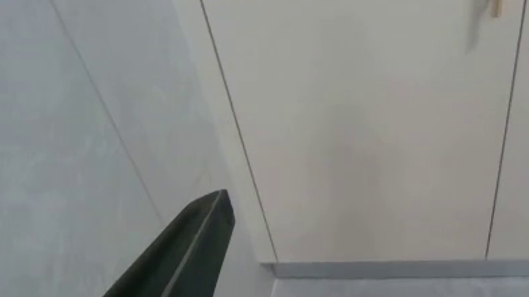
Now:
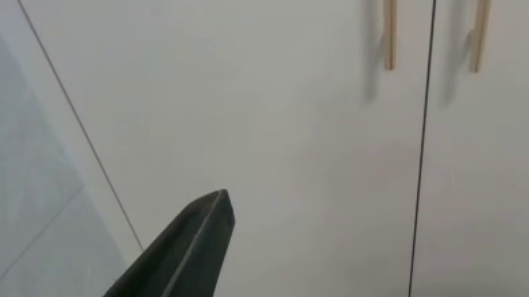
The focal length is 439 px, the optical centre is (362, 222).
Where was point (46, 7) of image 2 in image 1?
out of view
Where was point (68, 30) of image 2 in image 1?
[228, 1]
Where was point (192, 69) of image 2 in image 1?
[327, 28]
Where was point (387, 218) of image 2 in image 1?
[477, 155]
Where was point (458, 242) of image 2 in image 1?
out of view
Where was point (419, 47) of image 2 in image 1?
out of view
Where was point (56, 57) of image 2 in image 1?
[213, 25]
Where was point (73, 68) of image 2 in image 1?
[227, 33]
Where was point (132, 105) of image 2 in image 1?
[271, 64]
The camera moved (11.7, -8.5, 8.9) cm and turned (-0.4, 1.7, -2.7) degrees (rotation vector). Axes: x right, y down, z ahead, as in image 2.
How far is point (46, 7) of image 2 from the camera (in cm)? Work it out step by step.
In image 1: out of view, so can't triangulate
Estimated depth ≈ 38.7 cm
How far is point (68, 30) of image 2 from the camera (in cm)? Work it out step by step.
In image 1: (228, 1)
Lens distortion: too large to triangulate
Estimated depth ≈ 39.9 cm
